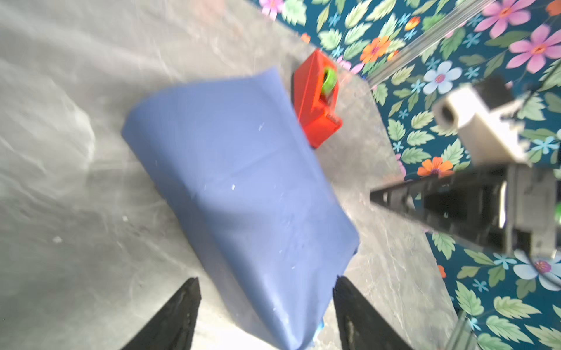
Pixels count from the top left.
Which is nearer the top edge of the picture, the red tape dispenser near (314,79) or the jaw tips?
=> The red tape dispenser near (314,79) is closer to the top edge than the jaw tips.
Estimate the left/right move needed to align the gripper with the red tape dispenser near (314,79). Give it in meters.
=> Around 0.082 m right.
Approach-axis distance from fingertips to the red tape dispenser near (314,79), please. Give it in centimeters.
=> 30.8 cm along the approach axis.
